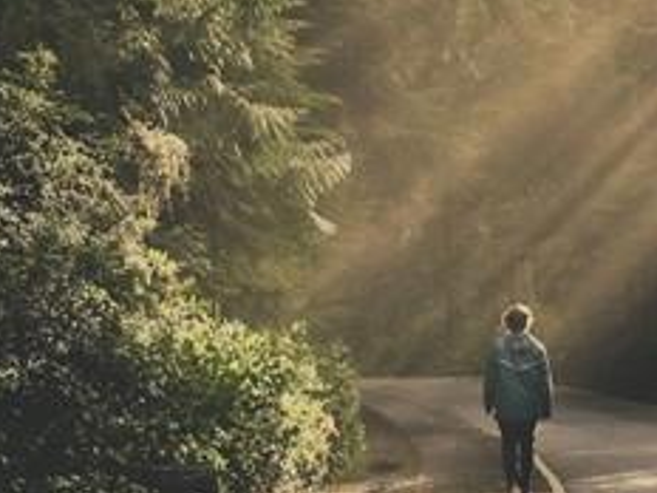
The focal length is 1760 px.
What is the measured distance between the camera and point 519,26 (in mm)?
30303

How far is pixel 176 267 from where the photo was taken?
19329mm

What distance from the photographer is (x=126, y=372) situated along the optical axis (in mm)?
16127

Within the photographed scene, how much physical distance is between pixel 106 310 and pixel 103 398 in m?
0.97

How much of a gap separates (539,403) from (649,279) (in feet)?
90.9

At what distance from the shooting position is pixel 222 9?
19.9 m

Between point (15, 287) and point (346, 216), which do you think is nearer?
point (15, 287)

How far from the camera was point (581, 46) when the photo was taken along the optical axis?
42613 millimetres

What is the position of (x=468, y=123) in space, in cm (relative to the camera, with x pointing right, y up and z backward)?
(298, 262, -3750)

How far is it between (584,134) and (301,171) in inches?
997

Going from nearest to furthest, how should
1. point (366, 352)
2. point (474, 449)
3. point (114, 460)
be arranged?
point (114, 460), point (474, 449), point (366, 352)

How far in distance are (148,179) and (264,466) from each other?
10.7 feet

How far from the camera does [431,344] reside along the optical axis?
73.2 m

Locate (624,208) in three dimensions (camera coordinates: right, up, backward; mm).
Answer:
(8002, 1016, -47370)

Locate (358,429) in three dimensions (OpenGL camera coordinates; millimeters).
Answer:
(433, -2567, -25167)

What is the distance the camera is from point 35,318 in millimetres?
15584

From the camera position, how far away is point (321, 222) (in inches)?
927

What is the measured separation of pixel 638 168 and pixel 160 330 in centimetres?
3057

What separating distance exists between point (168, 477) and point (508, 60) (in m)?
30.1

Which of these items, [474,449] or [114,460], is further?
[474,449]

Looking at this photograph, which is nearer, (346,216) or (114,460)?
(114,460)

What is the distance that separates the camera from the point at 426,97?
32799 millimetres

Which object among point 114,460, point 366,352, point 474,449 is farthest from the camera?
point 366,352
